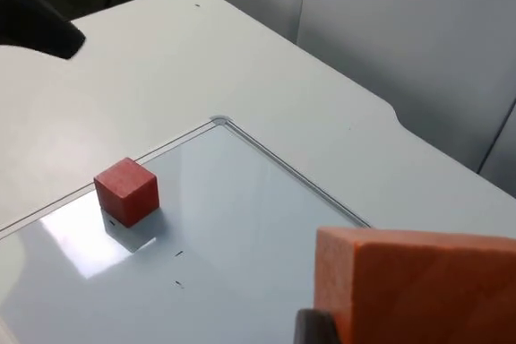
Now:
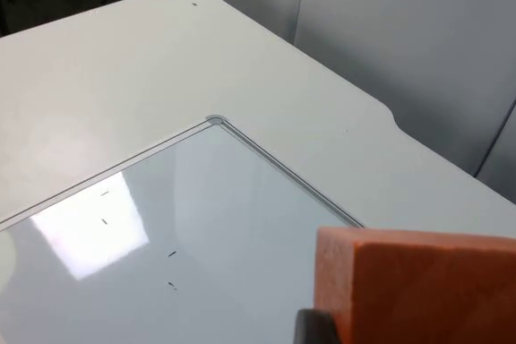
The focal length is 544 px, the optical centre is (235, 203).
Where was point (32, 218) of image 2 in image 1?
[42, 220]
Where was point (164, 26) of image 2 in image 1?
[168, 28]
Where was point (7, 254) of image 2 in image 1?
[17, 256]
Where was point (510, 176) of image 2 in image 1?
[512, 173]
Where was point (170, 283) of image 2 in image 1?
[177, 282]
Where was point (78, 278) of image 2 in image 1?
[86, 277]
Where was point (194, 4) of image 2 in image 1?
[197, 5]
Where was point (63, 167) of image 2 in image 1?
[70, 169]
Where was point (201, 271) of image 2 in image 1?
[207, 270]
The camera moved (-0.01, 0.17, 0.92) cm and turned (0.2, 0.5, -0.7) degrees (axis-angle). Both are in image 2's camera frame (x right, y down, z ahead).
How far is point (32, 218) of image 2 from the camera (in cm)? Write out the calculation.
Match in image 1: (42, 220)
Lens distortion: small
With the camera's turn undone = (42, 220) rotated by (-0.2, -0.5, 0.7) degrees = (36, 220)
Parallax in x = 36 − 32 = 4 px, too small to triangulate
Depth ≈ 61.0 cm
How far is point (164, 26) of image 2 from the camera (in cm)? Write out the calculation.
Match in image 1: (168, 28)
Lens distortion: small
With the camera's turn undone = (168, 28) rotated by (-0.2, -0.5, 0.7) degrees = (165, 29)
Parallax in y = 29 − 26 = 3 px, too small to triangulate
Depth ≈ 92.1 cm
